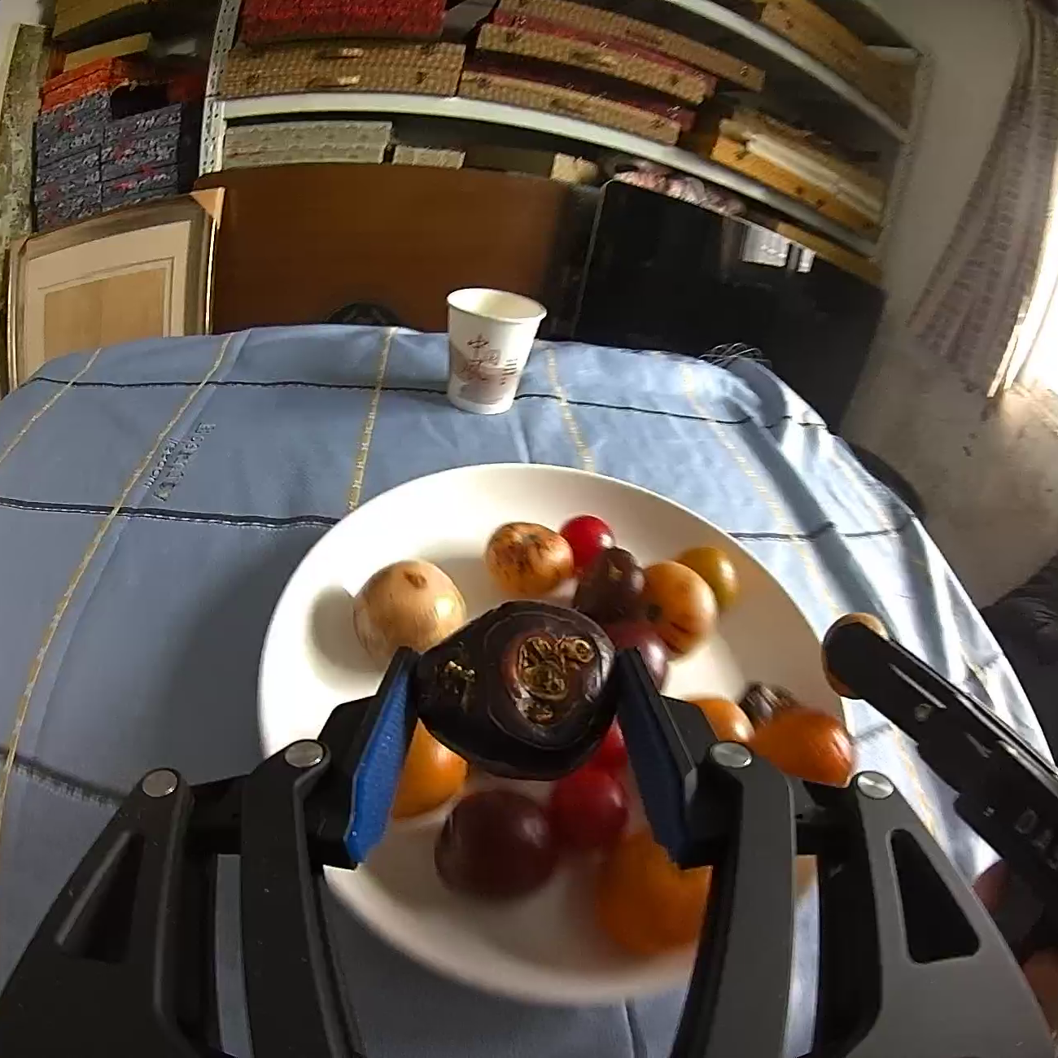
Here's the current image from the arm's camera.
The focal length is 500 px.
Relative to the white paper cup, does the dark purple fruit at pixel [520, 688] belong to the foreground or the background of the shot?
The foreground.

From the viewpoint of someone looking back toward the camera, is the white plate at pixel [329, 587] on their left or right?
Right.

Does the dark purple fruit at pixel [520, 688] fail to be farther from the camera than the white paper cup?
Yes.

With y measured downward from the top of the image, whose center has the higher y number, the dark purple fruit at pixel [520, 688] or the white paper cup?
The dark purple fruit.

